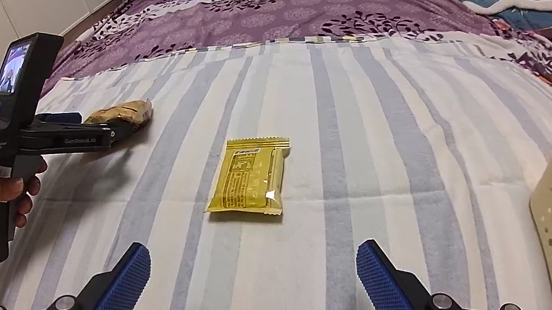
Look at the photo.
Compared to the yellow snack packet, which way vertically is the purple floral cover located at (x=277, y=7) in the image, down or up? Format: JSON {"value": "up"}
The purple floral cover located at (x=277, y=7) is the target. Does the yellow snack packet need to go farther from the camera or closer to it to reach it? Answer with one word. Format: JSON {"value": "farther"}
Is the yellow snack packet narrow enough for the robot's fingers, which open to 100 mm? Format: JSON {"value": true}
